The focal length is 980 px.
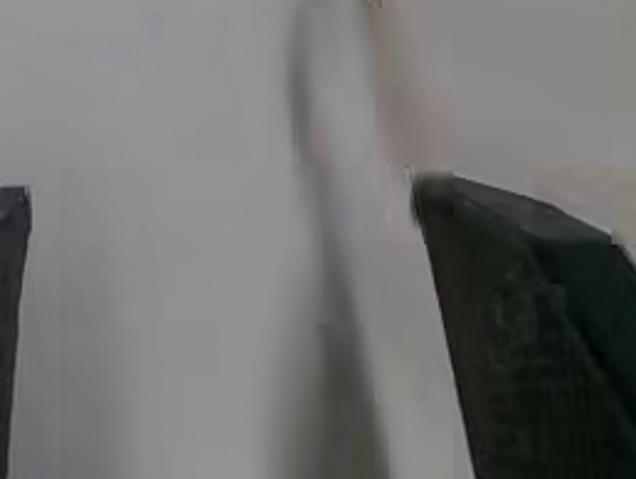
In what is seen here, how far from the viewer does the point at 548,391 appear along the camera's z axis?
78mm

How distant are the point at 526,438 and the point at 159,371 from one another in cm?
4.2

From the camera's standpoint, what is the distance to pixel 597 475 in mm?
73

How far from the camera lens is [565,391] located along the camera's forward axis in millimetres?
76

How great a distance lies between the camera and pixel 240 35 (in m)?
0.128

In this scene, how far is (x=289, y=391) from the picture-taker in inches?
4.49

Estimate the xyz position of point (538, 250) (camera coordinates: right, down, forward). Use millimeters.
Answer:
(17, 1, 81)

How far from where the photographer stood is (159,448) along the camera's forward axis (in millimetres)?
106

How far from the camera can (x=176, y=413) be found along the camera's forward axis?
0.108 meters

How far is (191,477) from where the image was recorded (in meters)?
0.106

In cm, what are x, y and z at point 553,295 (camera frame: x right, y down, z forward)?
(1.7, 0.4, 7.7)

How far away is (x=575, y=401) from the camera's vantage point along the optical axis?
0.075m

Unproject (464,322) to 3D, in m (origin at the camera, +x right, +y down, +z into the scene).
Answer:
(0.013, 0.007, 0.094)
